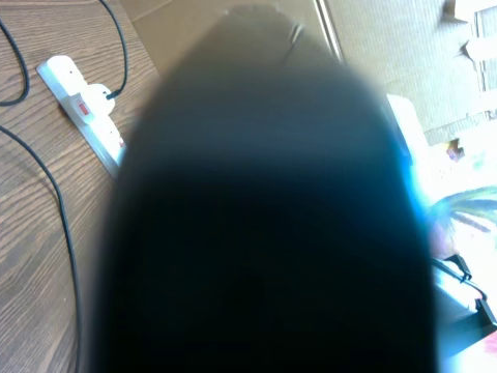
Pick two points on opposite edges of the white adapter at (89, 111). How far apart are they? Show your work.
Real size ≈ 6.3 cm
Opposite edges: (74, 122), (107, 99)
Apparent size = √((107 - 74)² + (122 - 99)²) = 40 px
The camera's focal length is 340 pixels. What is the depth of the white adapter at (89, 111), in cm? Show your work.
Distance = focal length · real size / apparent size = 340 · 6.3 / 40 = 53.5 cm
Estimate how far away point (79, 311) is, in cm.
42.4
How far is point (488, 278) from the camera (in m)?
1.154
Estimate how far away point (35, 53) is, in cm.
49.5
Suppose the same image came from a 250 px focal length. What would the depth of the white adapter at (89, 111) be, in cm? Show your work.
Distance = focal length · real size / apparent size = 250 · 6.3 / 40 = 39.4 cm
